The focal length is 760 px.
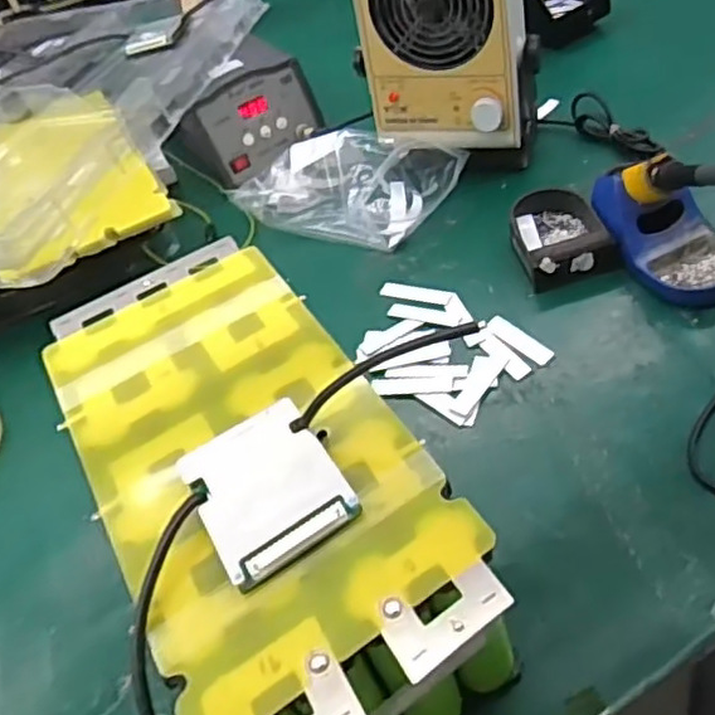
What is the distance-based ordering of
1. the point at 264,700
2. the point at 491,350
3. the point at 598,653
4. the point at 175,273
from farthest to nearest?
the point at 491,350, the point at 175,273, the point at 598,653, the point at 264,700

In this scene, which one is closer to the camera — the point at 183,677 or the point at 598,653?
the point at 183,677

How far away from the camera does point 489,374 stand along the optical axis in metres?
0.573

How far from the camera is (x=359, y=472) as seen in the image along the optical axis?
1.253 feet

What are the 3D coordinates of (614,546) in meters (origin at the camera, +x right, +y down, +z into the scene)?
(0.160, 0.115, 0.463)

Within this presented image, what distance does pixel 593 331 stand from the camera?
0.576 meters

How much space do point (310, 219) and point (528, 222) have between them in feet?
0.699

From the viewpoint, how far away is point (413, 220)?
2.318ft

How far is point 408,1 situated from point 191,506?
0.471 meters

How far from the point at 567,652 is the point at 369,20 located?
526 mm

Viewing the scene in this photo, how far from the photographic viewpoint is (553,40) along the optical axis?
32.66 inches

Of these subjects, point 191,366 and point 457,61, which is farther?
point 457,61

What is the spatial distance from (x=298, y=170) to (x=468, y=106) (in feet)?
0.610

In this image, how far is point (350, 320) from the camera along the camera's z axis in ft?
2.141

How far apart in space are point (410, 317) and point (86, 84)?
18.90 inches

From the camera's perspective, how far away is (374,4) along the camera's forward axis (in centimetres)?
64.8

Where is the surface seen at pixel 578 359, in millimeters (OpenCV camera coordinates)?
(170, 1, 563)

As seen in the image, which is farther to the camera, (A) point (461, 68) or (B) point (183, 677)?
(A) point (461, 68)

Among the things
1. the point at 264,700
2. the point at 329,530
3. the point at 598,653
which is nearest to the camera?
the point at 264,700

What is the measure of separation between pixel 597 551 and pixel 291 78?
564 mm

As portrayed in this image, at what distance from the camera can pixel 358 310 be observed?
0.659 m

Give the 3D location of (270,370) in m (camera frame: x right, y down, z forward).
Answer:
(-0.044, 0.005, 0.439)

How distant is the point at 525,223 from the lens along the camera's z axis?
2.153 feet
